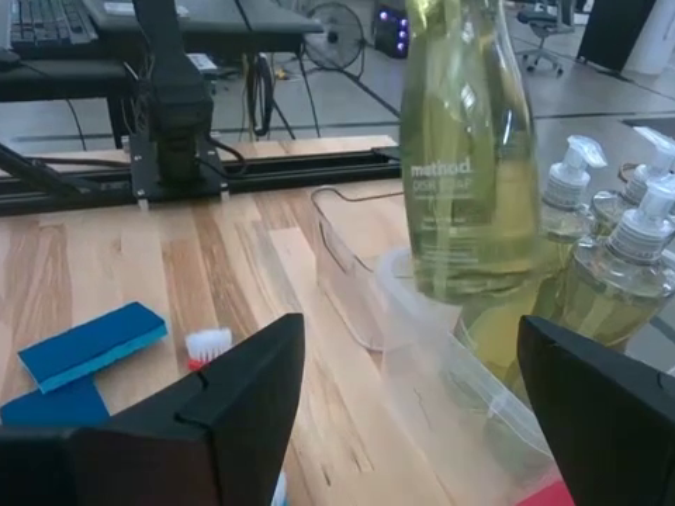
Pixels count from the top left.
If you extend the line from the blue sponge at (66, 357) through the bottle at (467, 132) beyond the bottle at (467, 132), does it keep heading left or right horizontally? right
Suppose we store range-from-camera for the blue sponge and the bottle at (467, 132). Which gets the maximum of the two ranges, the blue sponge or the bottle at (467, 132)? the blue sponge
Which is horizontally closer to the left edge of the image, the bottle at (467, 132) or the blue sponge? the blue sponge
